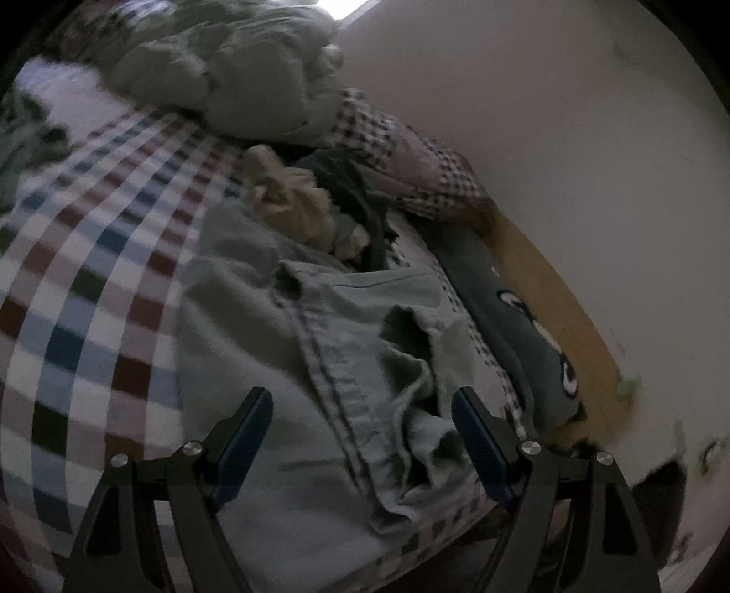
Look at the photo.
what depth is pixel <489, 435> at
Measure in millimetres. About 81 mm.
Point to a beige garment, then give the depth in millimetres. <291, 196>, 277 mm
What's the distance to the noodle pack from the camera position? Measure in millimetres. I'd need a view that shows the noodle pack, and this one doesn't.
